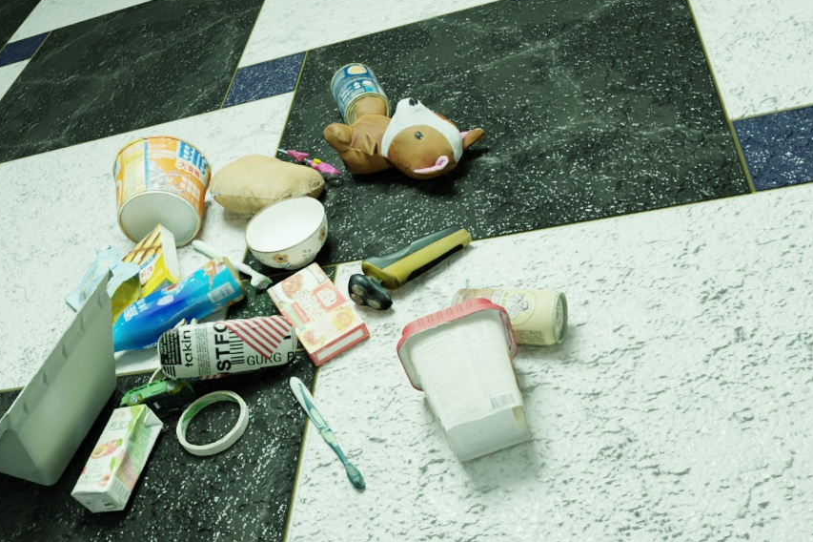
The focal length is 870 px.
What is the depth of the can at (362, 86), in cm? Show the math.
Edge pixels: (361, 63), (384, 114)
Actual size across the line of sight ≈ 8.9 cm
Apparent size = √((384 − 361)² + (114 − 63)²) = 56 px
Distance from the camera = focal length × actual size ÷ apparent size = 870 × 8.9 ÷ 56 = 138.3 cm
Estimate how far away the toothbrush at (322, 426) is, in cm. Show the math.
Edge pixels: (291, 377), (362, 490)
Actual size across the line of sight ≈ 14.4 cm
Apparent size = √((362 − 291)² + (490 − 377)²) = 133 px
Distance from the camera = focal length × actual size ÷ apparent size = 870 × 14.4 ÷ 133 = 94.2 cm
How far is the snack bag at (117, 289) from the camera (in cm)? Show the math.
Edge pixels: (117, 249), (74, 311)
Actual size across the line of sight ≈ 10.7 cm
Apparent size = √((117 − 74)² + (311 − 249)²) = 75 px
Distance from the camera = focal length × actual size ÷ apparent size = 870 × 10.7 ÷ 75 = 124.1 cm
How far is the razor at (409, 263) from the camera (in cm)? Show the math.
Edge pixels: (358, 305), (458, 225)
Actual size across the line of sight ≈ 15.6 cm
Apparent size = √((458 − 358)² + (305 − 225)²) = 128 px
Distance from the camera = focal length × actual size ÷ apparent size = 870 × 15.6 ÷ 128 = 106.0 cm
